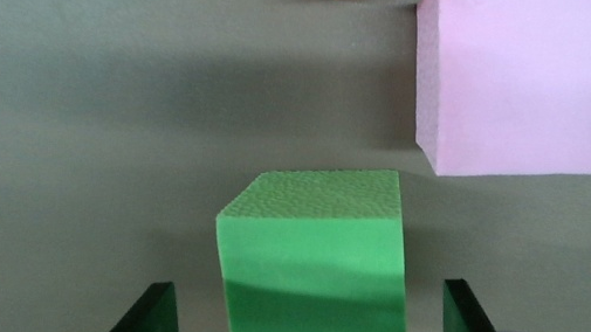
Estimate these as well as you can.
1. If the photo were read like a map with north at the top, which of the green block at x=315, y=291 or the light pink block at x=537, y=74 would be further north?
the light pink block
2. If the arm must approach the light pink block at x=537, y=74 from the side without crossing over the green block at x=315, y=291 in the image, should it come from the left or right?
right
3. To close the horizontal gap between the light pink block at x=537, y=74 and the gripper by moving only the light pink block at x=537, y=74, should it be shifted left or right?
left
